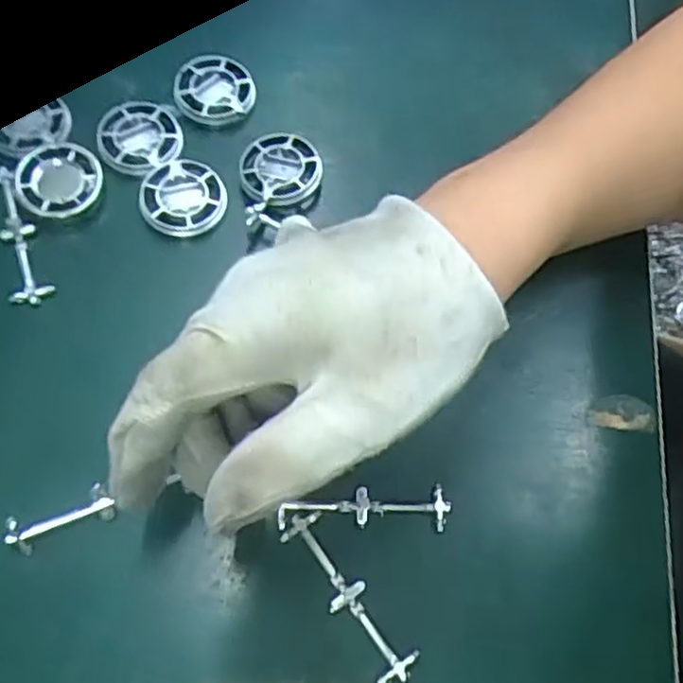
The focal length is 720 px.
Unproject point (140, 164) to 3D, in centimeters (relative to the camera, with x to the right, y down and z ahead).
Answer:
(-9.7, -8.6, 34.6)

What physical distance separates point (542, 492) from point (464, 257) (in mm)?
125

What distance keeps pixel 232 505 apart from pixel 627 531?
7.01 inches

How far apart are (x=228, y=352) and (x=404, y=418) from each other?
0.06 meters

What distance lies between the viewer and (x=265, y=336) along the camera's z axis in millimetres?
210

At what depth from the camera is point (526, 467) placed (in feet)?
1.00

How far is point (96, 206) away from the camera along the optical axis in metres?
0.35

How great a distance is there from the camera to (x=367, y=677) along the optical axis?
269 millimetres

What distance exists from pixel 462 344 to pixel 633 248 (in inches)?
5.56

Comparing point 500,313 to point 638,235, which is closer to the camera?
point 500,313

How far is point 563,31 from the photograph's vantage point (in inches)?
14.98

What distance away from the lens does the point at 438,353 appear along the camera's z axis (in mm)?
221

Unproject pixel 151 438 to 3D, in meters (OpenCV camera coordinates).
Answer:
(-0.058, 0.030, 0.220)

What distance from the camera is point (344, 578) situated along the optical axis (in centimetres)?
28.1

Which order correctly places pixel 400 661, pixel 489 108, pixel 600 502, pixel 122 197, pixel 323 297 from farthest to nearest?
pixel 489 108, pixel 122 197, pixel 600 502, pixel 400 661, pixel 323 297

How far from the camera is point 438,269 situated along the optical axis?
0.23 metres

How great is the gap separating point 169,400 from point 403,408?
0.231 ft

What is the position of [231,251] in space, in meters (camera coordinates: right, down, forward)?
(-0.054, -0.044, 0.352)

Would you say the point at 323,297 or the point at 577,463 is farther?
the point at 577,463

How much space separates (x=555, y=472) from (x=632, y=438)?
1.55 inches

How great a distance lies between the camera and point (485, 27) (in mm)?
344

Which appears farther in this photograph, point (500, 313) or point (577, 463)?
point (577, 463)

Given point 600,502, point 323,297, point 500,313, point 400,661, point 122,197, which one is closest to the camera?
point 323,297
